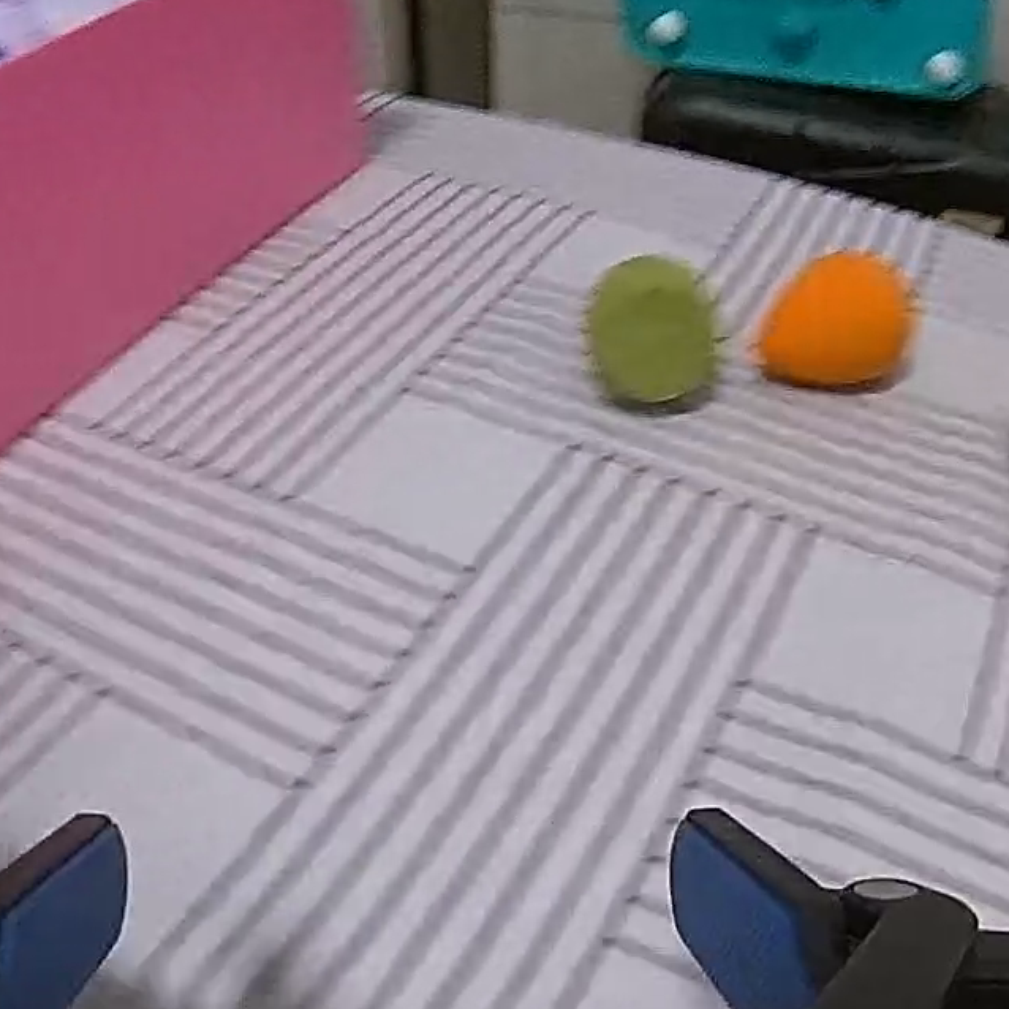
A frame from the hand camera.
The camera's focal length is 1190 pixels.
Measure the width of the green sponge at (x=653, y=343) from the image.
A: 25 mm
B: 37 mm

B

The orange sponge at (x=838, y=329) is how far from the green sponge at (x=653, y=343)?
A: 41 mm
B: 58 mm
C: 83 mm
D: 29 mm

B

